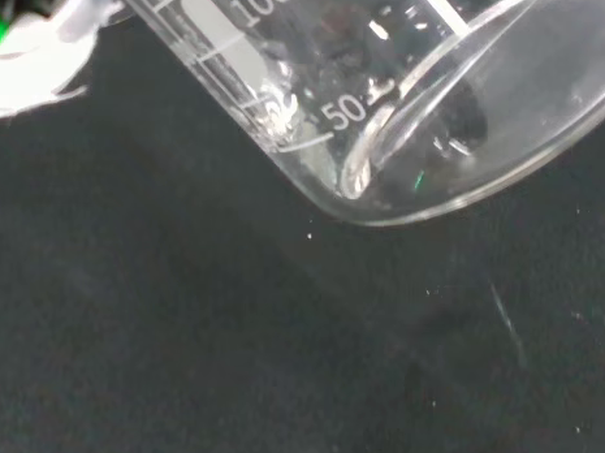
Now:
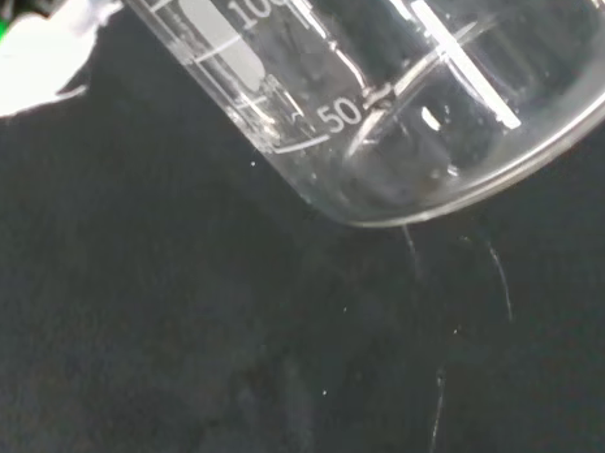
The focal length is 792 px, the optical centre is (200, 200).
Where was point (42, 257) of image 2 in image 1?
[81, 350]
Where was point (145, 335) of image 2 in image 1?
[197, 439]
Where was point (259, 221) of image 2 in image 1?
[323, 305]
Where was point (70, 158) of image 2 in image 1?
[110, 241]
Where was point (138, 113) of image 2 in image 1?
[180, 192]
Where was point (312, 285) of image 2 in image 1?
[394, 379]
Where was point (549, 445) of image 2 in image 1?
out of view
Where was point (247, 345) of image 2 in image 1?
[320, 452]
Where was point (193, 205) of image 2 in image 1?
[245, 287]
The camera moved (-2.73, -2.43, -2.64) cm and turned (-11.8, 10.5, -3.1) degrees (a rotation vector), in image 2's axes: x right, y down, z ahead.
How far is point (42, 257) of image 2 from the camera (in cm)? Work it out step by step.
Same point in image 1: (81, 350)
Lens distortion: small
With the camera's turn undone = (81, 350) rotated by (11.8, -10.5, 3.1) degrees = (-74, 177)
Shift in x = -74 - 42 = -116 px
Pixels from centre = -74 - 200 = -274 px
Depth = (focal length * move right - pixels from centre * move ahead) / shift = (792 * (-2.73) - (-274) * (-2.64)) / (-116) = (-2162.16 - 723.36) / (-116) = -2885.52 / (-116) = 24.9 cm
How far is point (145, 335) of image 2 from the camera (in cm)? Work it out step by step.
Same point in image 1: (197, 439)
Lens distortion: small
With the camera's turn undone = (197, 439) rotated by (11.8, -10.5, 3.1) degrees = (44, 267)
Shift in x = 44 - 145 = -101 px
Pixels from centre = 44 - 200 = -156 px
Depth = (focal length * move right - pixels from centre * move ahead) / shift = (792 * (-2.73) - (-156) * (-2.64)) / (-101) = (-2162.16 - 411.84) / (-101) = -2574 / (-101) = 25.5 cm
